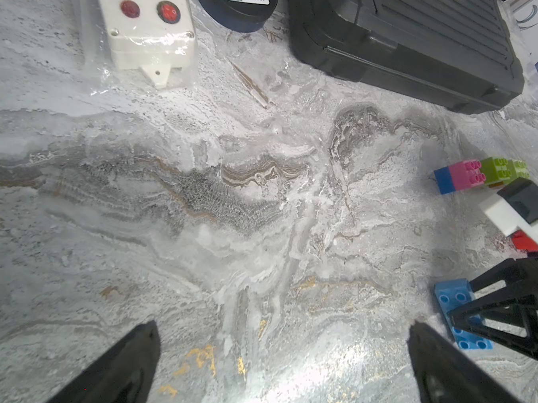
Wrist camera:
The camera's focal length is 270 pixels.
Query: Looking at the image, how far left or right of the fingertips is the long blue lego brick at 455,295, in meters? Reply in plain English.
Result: Laterally, the long blue lego brick at 455,295 lies away from the gripper tips by 0.183 m to the right.
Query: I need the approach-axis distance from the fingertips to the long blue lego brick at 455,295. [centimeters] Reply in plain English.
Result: Looking down the gripper's axis, the fingertips are behind the long blue lego brick at 455,295 by 14.4 cm.
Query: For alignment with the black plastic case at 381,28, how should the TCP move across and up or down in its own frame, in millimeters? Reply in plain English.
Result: Aligning the claw with the black plastic case at 381,28 in gripper coordinates takes 91 mm to the right and 100 mm up.
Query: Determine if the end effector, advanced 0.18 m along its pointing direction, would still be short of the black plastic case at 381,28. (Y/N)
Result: Y.
